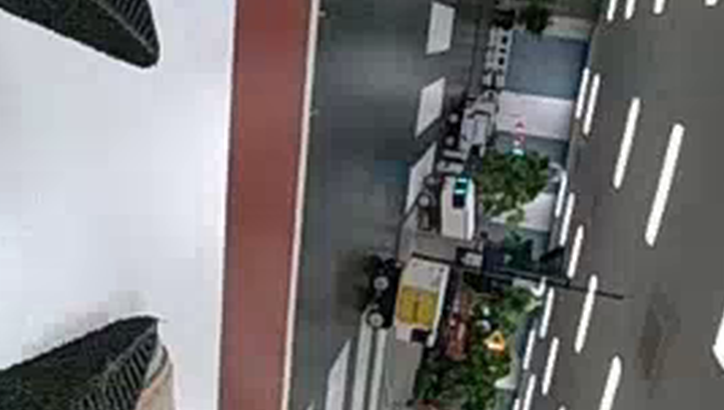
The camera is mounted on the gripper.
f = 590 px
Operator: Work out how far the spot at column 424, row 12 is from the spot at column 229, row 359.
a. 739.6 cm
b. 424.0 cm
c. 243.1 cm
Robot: b
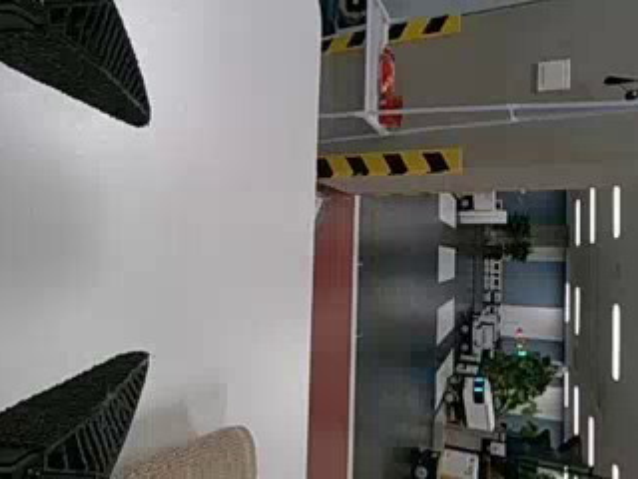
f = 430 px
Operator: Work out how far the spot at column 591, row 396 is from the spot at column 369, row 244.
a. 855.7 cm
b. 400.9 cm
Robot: a
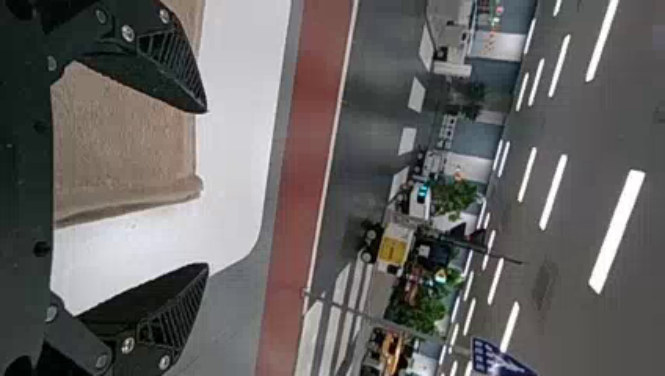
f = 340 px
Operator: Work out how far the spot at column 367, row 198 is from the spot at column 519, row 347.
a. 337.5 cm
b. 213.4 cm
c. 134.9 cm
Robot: a
